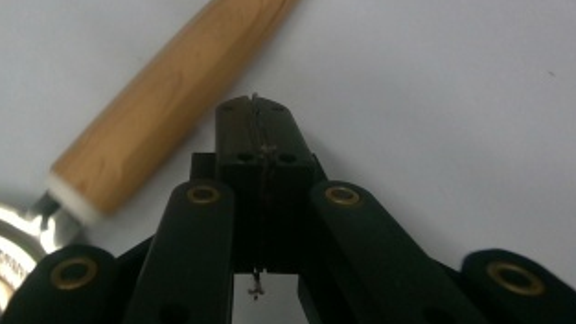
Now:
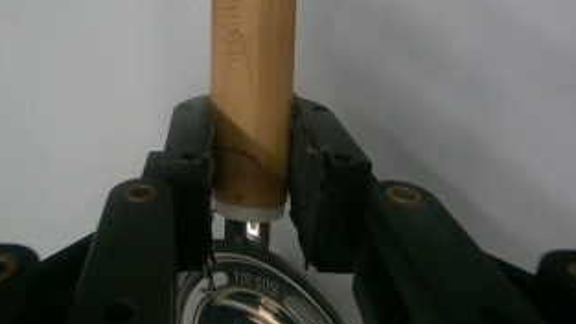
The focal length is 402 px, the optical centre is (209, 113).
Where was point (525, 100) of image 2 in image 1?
[332, 63]
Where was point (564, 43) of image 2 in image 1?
[361, 6]
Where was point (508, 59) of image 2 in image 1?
[315, 23]
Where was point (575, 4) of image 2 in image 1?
out of view
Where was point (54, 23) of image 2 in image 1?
out of view
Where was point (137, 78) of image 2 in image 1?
out of view
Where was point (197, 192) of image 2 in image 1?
on the gripper
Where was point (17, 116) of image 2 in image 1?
out of view
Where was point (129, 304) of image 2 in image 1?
on the gripper
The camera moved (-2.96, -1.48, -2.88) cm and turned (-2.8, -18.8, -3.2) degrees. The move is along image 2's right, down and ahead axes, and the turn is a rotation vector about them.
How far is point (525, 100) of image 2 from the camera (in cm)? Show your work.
Same point in image 1: (332, 63)
Lens distortion: small
With the camera's turn undone = (332, 63) rotated by (2.8, 18.8, 3.2) degrees = (505, 44)
Shift in y = 44 - 100 = -56 px
Pixels from centre = 44 - 113 = -69 px
Depth = (focal length * move down - pixels from centre * move ahead) / shift = (402 * (-1.48) - (-69) * (-2.88)) / (-56) = (-594.96 - 198.72) / (-56) = -793.68 / (-56) = 14.2 cm
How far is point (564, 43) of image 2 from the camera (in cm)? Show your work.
Same point in image 1: (361, 6)
Lens distortion: small
With the camera's turn undone = (361, 6) rotated by (2.8, 18.8, 3.2) degrees = (553, -26)
Shift in y = -26 - 43 = -69 px
Pixels from centre = -26 - 113 = -139 px
Depth = (focal length * move down - pixels from centre * move ahead) / shift = (402 * (-1.48) - (-139) * (-2.88)) / (-69) = (-594.96 - 400.32) / (-69) = -995.28 / (-69) = 14.4 cm
